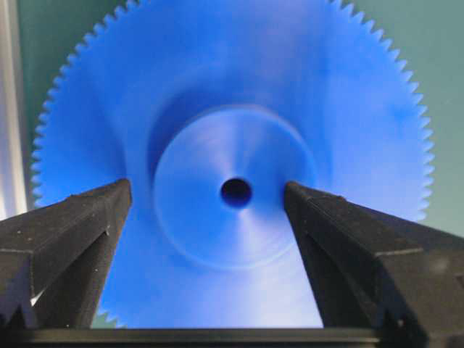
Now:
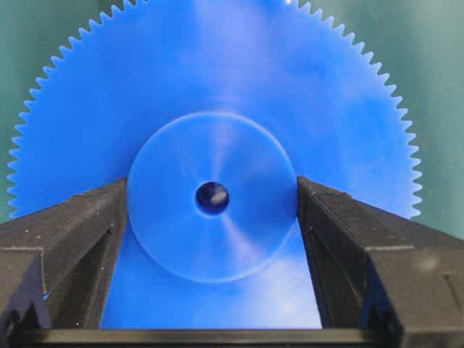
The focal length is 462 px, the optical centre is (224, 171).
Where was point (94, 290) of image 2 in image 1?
on the gripper
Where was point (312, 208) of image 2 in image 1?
on the gripper
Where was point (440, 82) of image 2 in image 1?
out of view
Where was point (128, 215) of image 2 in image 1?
moved
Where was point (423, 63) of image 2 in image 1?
out of view
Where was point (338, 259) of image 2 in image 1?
on the gripper
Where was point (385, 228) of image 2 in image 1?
on the gripper
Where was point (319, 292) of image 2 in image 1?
on the gripper
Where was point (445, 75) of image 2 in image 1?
out of view
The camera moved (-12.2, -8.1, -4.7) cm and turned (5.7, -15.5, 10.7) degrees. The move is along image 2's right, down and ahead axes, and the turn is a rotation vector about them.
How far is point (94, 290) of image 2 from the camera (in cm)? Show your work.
Match in image 1: it moves with the camera, so can't triangulate
Depth by eye ≈ 13.1 cm
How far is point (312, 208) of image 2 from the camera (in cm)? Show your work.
Match in image 1: it moves with the camera, so can't triangulate
Depth by eye ≈ 13.6 cm
